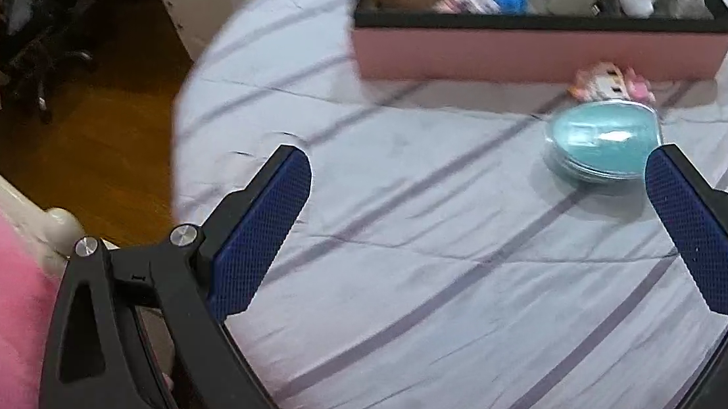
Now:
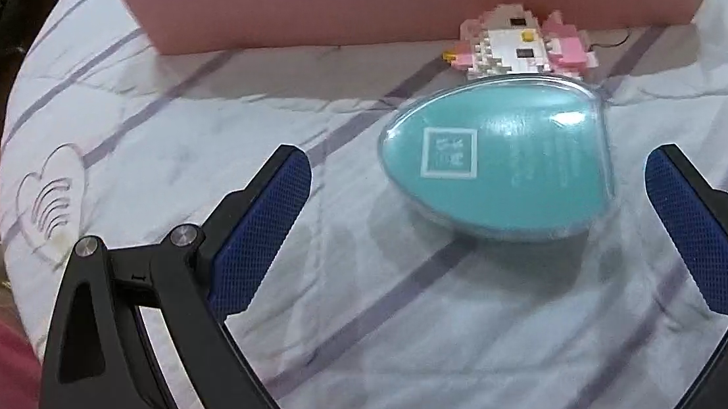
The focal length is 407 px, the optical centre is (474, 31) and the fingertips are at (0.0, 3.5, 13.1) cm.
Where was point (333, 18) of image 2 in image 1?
[502, 65]
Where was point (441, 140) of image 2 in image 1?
[579, 129]
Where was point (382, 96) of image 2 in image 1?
[531, 112]
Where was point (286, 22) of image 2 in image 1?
[471, 65]
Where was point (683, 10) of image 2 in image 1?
[708, 70]
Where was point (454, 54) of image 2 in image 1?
[574, 89]
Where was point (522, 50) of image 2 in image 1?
[615, 88]
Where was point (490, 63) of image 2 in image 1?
[597, 94]
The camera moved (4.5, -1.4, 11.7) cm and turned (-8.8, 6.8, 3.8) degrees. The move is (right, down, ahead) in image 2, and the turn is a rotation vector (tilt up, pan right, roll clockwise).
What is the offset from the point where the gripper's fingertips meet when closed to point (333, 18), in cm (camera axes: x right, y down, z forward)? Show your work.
Same point in image 1: (502, 65)
Lens distortion: small
Without the rotation = (502, 65) rotated by (8.8, -6.8, -3.8) degrees = (454, 2)
Disparity in x = 454 - 333 = 121 px
Pixels from centre = 454 - 474 = -20 px
Depth = (focal length * move right - pixels from centre * move ahead) / disparity = (407 * 4.5 - (-20) * 11.7) / 121 = (1831.5 - (-234)) / 121 = 2065.5 / 121 = 17.1 cm
Right of the camera: about -6.1 cm
Down from the camera: about -0.6 cm
Offset = (right, down, depth) - fingertips = (-6.1, -0.6, 17.1) - (0.0, 3.5, 13.1) = (-6.1, -4.1, 4.0) cm
Between the fingers? no
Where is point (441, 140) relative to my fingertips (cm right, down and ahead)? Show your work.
Same point in image 1: (579, 129)
Lens distortion: too large to triangulate
Depth by eye: about 11.7 cm
Right of the camera = (x - centre x) * depth / focal length = (441 - 474) * 11.7 / 407 = -0.9 cm
Down from the camera = (y - centre y) * depth / focal length = (140 - 31) * 11.7 / 407 = 3.1 cm
Offset = (right, down, depth) - fingertips = (-0.9, 3.1, 11.7) - (0.0, 3.5, 13.1) = (-0.9, -0.4, -1.4) cm
Between the fingers? yes
